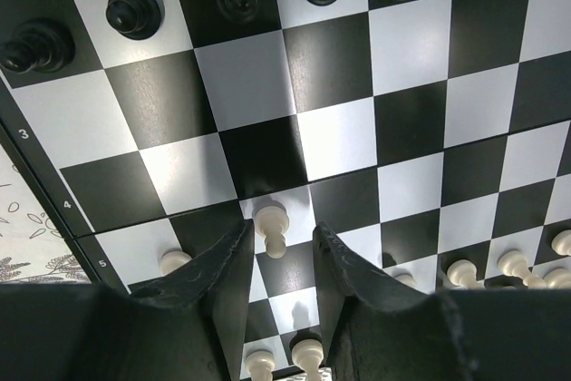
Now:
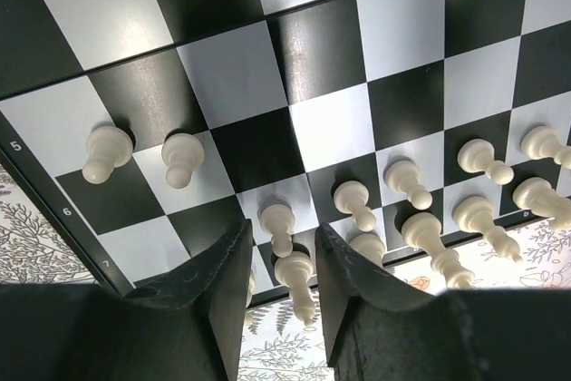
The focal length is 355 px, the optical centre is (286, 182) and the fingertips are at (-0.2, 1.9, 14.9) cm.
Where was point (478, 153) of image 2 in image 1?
[464, 273]
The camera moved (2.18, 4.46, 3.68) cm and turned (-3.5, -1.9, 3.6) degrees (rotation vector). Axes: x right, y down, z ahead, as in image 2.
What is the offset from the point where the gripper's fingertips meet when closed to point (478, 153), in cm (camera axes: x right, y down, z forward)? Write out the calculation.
Same point in image 1: (464, 273)
Lens distortion: small
Without the rotation = (464, 273) rotated by (3.5, 1.9, -3.6) degrees = (481, 240)
Shift in y = 240 − 153 = 87 px
Pixels from centre = 240 − 182 = 58 px
Depth = (focal length × move down − pixels from centre × move ahead) ÷ shift = (355 × 4.46 − 58 × 3.68) ÷ 87 = (1583.3 − 213.44) ÷ 87 = 1369.86 ÷ 87 = 15.7 cm
Right of the camera = (x − centre x) × depth ÷ focal length = (478 − 286) × 15.7 ÷ 355 = 8.5 cm
Down from the camera = (y − centre y) × depth ÷ focal length = (153 − 182) × 15.7 ÷ 355 = -1.3 cm
Offset = (right, down, depth) − fingertips = (8.5, -1.3, 15.7) − (-0.2, 1.9, 14.9) = (8.7, -3.2, 0.8) cm
Is that point where the fingertips would close? no
